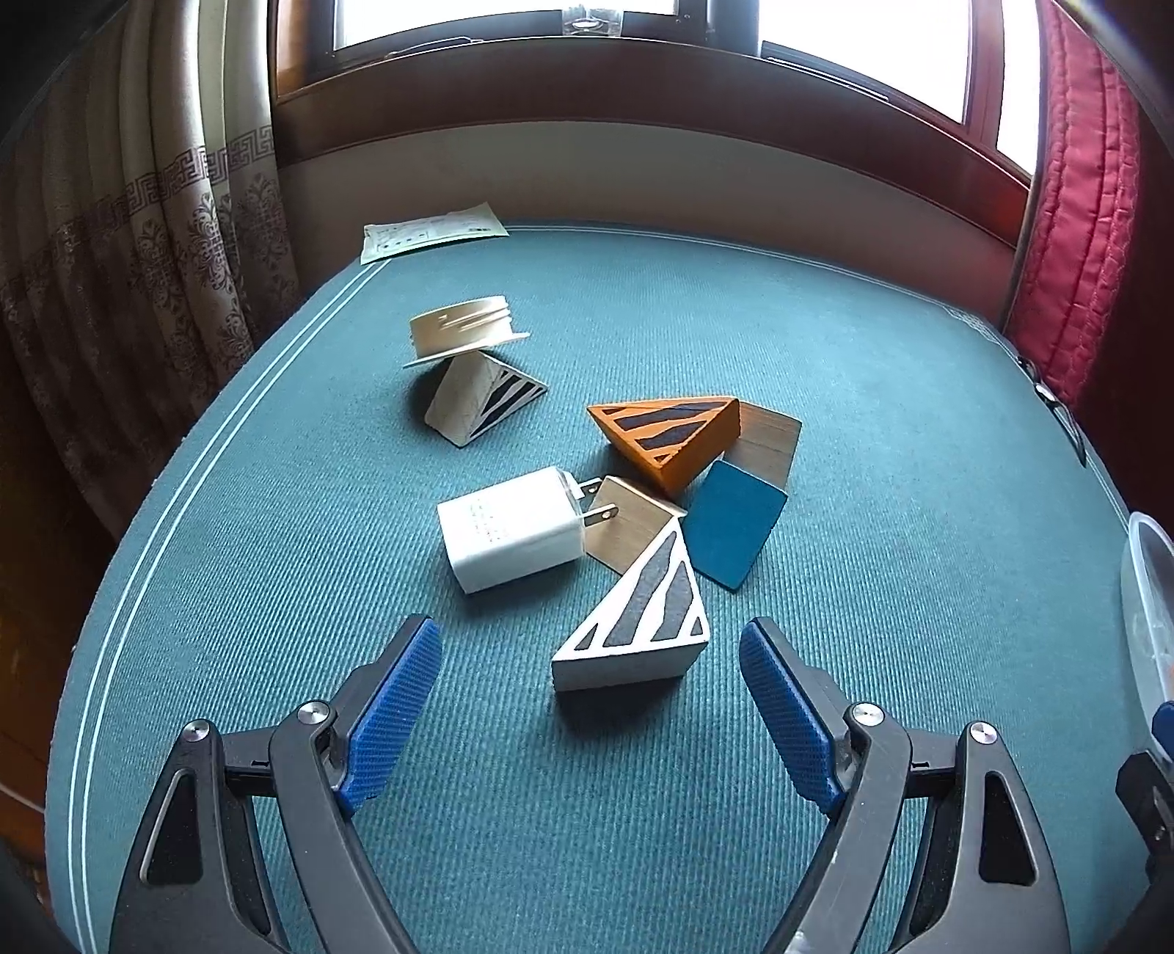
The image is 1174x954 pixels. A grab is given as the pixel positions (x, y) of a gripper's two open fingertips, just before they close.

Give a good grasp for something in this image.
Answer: [[582, 595], [717, 688]]

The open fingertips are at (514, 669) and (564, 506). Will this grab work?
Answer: No

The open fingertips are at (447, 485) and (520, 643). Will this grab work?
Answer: Yes

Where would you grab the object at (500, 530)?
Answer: [[488, 660], [559, 456]]

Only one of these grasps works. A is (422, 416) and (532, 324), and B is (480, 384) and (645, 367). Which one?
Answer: A

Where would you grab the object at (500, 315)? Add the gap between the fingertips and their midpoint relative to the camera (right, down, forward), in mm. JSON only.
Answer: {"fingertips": [[387, 380], [553, 352]], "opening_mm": 82, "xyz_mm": [-57, -63, 205]}

